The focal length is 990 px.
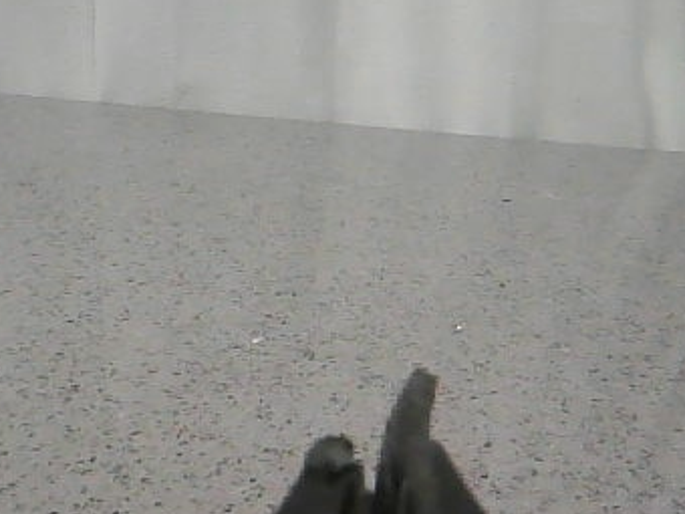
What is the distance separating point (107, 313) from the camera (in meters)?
0.409

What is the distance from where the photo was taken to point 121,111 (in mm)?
773

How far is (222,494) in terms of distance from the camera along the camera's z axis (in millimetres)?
289

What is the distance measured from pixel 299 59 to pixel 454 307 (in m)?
0.387

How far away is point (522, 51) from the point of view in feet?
2.505

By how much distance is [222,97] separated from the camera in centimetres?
78.5

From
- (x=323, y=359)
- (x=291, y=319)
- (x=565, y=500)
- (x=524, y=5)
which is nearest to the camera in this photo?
(x=565, y=500)

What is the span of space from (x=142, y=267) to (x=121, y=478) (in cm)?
18.0

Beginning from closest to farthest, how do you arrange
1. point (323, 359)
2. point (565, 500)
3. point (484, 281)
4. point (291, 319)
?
point (565, 500), point (323, 359), point (291, 319), point (484, 281)

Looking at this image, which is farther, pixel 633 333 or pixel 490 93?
pixel 490 93

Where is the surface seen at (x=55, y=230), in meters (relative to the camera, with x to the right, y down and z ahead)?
(-0.143, -0.013, 0.502)

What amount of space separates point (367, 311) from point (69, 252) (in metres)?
0.148

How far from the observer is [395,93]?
781 mm

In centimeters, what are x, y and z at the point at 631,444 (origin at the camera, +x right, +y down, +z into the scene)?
(9.9, 6.4, 33.2)

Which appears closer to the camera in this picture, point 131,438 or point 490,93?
point 131,438

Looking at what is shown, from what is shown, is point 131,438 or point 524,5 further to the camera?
point 524,5

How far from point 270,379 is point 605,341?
0.148 metres

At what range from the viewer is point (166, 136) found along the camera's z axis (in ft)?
2.317

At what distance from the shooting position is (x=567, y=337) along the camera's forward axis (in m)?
0.416

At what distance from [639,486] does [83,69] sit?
598 mm

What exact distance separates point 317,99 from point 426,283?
35.0 cm

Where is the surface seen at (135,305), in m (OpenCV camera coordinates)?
(-0.086, 0.020, 0.418)

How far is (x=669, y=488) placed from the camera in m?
0.307
